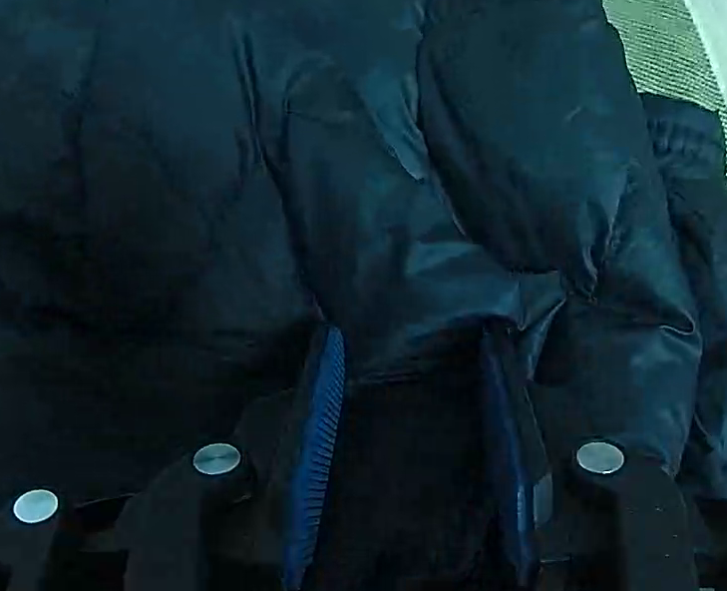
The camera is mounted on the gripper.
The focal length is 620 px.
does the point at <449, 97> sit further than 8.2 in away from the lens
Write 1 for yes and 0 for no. 0
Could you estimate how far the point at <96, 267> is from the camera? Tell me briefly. From where the picture was taken, the point at <96, 267> is about 4.5 in away.
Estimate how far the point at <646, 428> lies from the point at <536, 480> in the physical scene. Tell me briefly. Between the point at <536, 480> and the point at <646, 428>, the distance is 1.4 in.
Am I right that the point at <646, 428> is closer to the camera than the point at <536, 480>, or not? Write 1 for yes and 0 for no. 0
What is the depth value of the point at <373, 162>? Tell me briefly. From the lens, the point at <373, 162> is about 4.5 in away.
